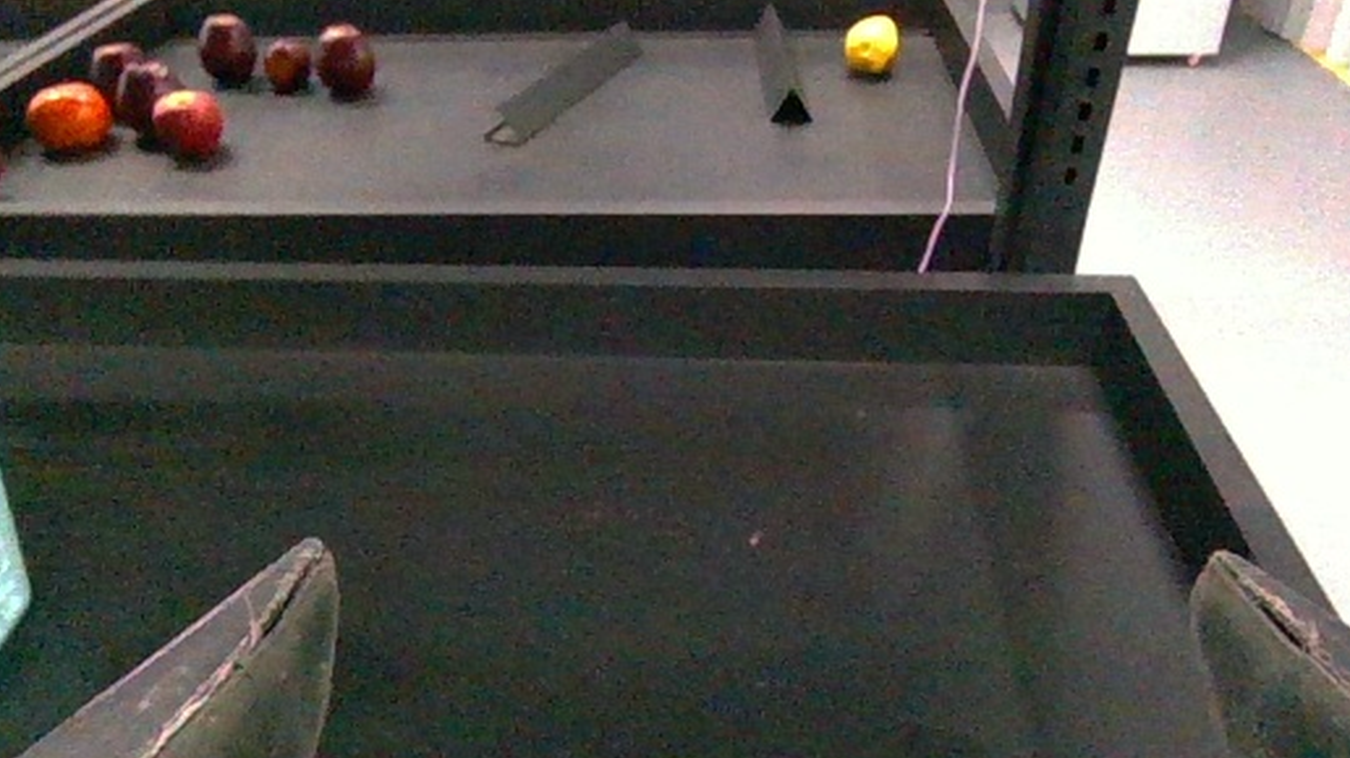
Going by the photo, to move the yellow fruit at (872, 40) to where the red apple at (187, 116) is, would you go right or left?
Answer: left
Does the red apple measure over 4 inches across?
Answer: no
